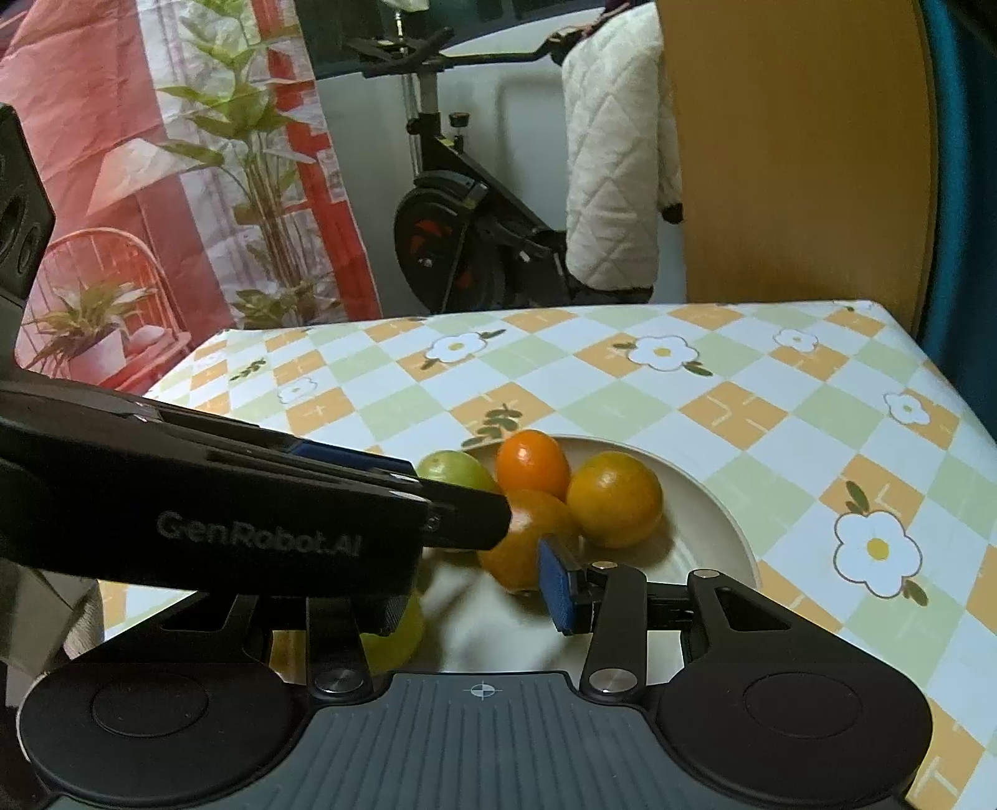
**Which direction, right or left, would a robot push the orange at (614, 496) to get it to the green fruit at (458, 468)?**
left

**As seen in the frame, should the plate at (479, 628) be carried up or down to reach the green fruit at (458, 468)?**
up

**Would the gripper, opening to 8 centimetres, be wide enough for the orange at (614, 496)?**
Yes.

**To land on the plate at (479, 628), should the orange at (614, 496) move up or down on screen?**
down

